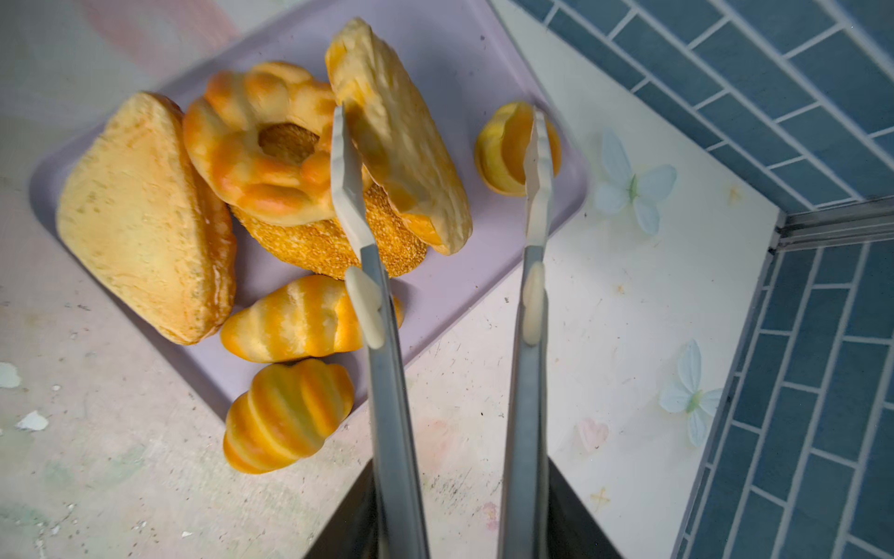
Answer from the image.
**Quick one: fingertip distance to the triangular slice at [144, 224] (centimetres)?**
23.4 centimeters

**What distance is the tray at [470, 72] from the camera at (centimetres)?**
29.4 centimeters

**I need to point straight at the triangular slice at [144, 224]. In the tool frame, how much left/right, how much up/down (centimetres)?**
Left 19.0 centimeters; up 3.5 centimeters

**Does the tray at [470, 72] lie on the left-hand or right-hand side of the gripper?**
Right

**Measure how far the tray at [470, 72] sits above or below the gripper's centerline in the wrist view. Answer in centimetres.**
Up 12.7 centimeters

